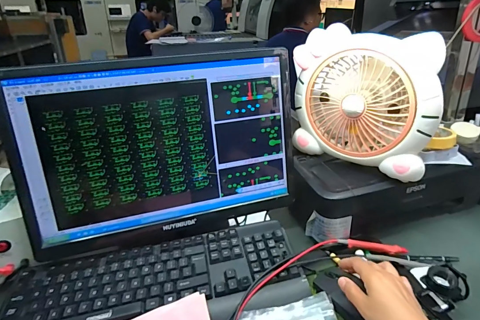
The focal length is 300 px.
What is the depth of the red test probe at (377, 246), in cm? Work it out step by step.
Endpoints: (339, 242), (408, 251)
Actual size ≈ 12.6 cm
Size in pixels = √((408 − 339)² + (251 − 242)²) = 70 px
Distance from the camera = focal length × actual size / size in pixels = 300 × 12.6 / 70 = 54.0 cm
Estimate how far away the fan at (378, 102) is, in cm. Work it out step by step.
Endpoints: (386, 35), (387, 176)
Actual size ≈ 26.2 cm
Size in pixels = √((387 − 386)² + (176 − 35)²) = 141 px
Distance from the camera = focal length × actual size / size in pixels = 300 × 26.2 / 141 = 55.7 cm
